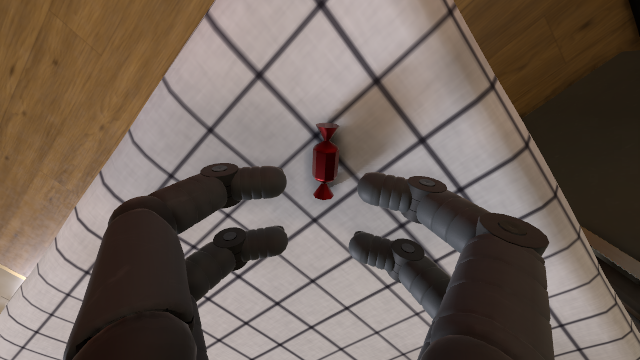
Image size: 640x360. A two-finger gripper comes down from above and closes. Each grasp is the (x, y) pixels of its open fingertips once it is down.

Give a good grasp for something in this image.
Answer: [[295, 160], [356, 161]]

